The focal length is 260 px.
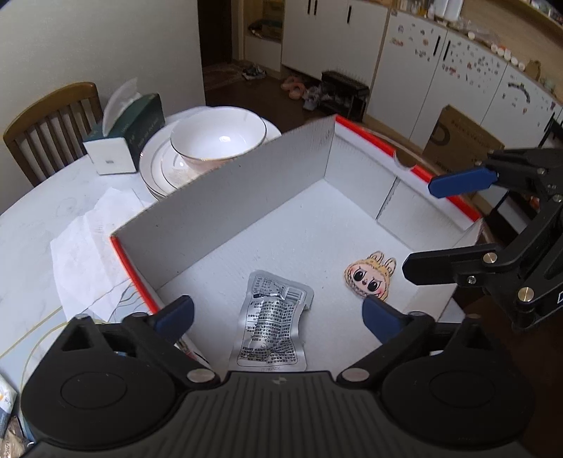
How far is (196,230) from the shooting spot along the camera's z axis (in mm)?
254

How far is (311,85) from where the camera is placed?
2.094 metres

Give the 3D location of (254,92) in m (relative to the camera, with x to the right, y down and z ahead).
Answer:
(-0.217, -1.281, 2.120)

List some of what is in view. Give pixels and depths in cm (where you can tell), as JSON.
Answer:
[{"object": "silver foil packet", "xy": [271, 322], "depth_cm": 23.6}, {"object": "small cartoon rabbit-eared doll", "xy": [367, 274], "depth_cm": 26.1}, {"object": "green tissue box", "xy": [128, 136], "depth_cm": 32.6}, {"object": "bowl", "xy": [216, 139], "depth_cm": 32.4}, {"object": "marble table", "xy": [42, 218]}, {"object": "red-rimmed cardboard box", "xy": [225, 208], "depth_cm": 26.5}]

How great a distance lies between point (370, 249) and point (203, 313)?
20.8 centimetres

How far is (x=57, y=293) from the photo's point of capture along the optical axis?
0.246 m

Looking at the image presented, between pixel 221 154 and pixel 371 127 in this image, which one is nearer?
pixel 221 154

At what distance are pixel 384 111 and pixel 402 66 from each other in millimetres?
392

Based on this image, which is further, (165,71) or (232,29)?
(232,29)

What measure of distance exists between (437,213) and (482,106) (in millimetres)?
1504

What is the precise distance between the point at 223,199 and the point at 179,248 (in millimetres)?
65

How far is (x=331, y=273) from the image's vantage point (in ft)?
0.956

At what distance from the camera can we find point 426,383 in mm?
51

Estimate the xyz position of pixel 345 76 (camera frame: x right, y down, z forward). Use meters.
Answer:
(0.512, -1.209, 1.711)

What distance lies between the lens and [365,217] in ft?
1.124

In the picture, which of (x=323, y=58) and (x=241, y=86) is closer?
(x=323, y=58)

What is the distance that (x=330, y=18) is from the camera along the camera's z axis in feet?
4.853

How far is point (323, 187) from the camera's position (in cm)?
36.7
